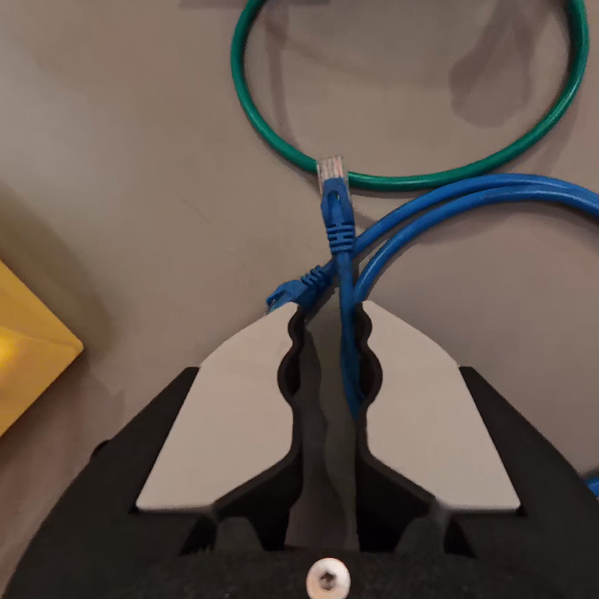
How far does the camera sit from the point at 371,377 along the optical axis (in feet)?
0.31

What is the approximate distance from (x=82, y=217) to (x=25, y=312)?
2.62 inches

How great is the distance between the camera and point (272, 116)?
195 millimetres

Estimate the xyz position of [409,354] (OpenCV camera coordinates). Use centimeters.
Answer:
(3.1, 1.6, 9.5)

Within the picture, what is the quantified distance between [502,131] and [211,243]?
0.15 meters

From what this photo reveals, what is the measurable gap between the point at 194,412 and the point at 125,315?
111mm

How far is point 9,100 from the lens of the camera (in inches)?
9.06

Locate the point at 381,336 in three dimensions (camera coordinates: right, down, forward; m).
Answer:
(0.025, 0.012, 0.104)

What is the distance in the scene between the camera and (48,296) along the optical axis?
18.5 centimetres

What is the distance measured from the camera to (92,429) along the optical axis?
161 millimetres

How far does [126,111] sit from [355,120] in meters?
0.12

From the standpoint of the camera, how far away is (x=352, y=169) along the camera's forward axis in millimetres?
177

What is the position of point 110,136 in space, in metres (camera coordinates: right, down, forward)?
(-0.097, -0.083, 0.210)

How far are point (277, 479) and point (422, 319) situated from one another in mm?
103

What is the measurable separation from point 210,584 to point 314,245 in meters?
0.14

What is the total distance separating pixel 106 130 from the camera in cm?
21.1

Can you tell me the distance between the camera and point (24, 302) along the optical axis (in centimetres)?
15.9

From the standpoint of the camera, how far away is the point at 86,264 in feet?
0.62
